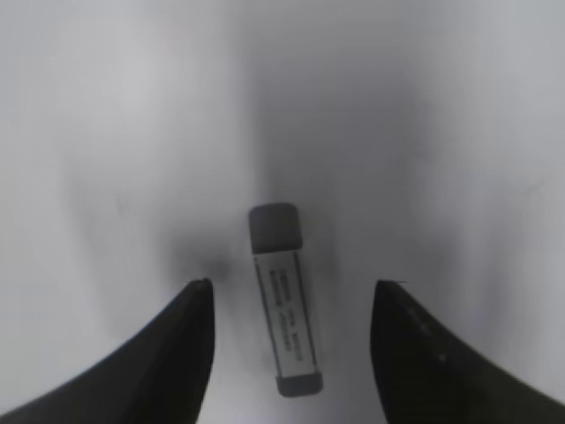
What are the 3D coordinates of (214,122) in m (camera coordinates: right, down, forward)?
(-0.021, -0.022, 0.127)

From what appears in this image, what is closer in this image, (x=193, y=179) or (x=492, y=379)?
(x=492, y=379)

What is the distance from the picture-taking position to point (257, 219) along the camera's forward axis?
133mm

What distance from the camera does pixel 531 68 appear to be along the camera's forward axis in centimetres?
11.9

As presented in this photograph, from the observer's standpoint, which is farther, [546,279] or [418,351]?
[546,279]

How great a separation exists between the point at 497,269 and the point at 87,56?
0.137 m

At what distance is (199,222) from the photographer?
137mm

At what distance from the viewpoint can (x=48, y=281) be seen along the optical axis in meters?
0.144

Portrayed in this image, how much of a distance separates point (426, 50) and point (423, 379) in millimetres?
84

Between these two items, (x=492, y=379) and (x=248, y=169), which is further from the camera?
(x=248, y=169)

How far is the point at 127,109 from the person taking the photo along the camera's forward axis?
0.126m

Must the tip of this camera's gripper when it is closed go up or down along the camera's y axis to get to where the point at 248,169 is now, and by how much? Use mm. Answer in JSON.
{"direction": "up", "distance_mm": 41}

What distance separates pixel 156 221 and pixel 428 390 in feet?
0.307

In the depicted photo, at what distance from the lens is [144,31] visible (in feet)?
0.396

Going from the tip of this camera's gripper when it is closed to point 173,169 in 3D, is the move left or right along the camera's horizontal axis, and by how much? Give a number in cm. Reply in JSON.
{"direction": "left", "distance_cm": 3.6}

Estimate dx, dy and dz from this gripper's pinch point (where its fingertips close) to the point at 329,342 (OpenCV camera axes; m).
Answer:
(0.013, 0.016, 0.027)

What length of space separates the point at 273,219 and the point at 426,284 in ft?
0.177

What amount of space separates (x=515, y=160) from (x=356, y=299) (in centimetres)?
6.4

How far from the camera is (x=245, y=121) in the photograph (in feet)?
0.418

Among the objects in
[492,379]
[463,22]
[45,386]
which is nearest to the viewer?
[492,379]

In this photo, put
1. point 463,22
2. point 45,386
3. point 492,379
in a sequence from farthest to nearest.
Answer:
point 45,386, point 463,22, point 492,379

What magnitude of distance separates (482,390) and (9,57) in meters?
0.140

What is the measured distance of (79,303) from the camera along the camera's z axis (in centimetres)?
14.7

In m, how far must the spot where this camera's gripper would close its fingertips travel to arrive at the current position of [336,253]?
0.027

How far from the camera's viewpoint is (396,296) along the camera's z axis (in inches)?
4.19

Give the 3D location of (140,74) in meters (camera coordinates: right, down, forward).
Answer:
(-0.041, -0.035, 0.123)

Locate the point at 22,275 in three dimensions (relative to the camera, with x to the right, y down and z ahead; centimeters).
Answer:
(-8.7, 2.5, 14.4)
